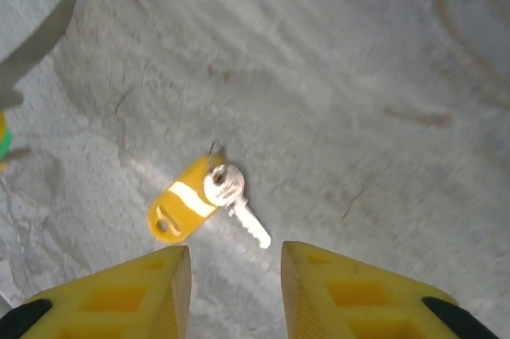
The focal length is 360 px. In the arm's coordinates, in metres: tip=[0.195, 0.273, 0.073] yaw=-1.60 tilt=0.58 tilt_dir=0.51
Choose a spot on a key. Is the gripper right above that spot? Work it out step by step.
Key: pixel (226, 185)
Where the gripper would land: (279, 216)
Error right in the image ≈ -0.022 m
Error up in the image ≈ 0.012 m
Image right, in the arm's axes = (cos(yaw), sin(yaw)) = (cos(-1.60), sin(-1.60)) = (-0.029, -1.000)
Image up, in the arm's axes = (-sin(yaw), cos(yaw)) = (1.000, -0.029)
Move = error right × image right + error up × image up = -0.022 × (-0.029, -1.000) + 0.012 × (1.000, -0.029) = (0.013, 0.022) m
Goal = tip + move = (0.195, 0.273) + (0.013, 0.022) = (0.208, 0.295) m
Distance to move = √(0.013² + 0.022²) = 0.026 m
Lined up (within 0.02 m)? 0.026 ≥ 0.02, so no
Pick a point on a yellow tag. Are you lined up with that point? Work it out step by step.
Yellow tag: pixel (178, 211)
Where the gripper would land: (279, 216)
Error right in the image ≈ -0.045 m
Error up in the image ≈ 0.001 m
Image right, in the arm's axes = (cos(yaw), sin(yaw)) = (cos(-1.60), sin(-1.60)) = (-0.029, -1.000)
Image up, in the arm's axes = (-sin(yaw), cos(yaw)) = (1.000, -0.029)
Move = error right × image right + error up × image up = -0.045 × (-0.029, -1.000) + 0.001 × (1.000, -0.029) = (0.002, 0.045) m
Goal = tip + move = (0.195, 0.273) + (0.002, 0.045) = (0.197, 0.318) m
Distance to move = √(0.002² + 0.045²) = 0.045 m
Lined up (within 0.02 m)? 0.045 ≥ 0.02, so no
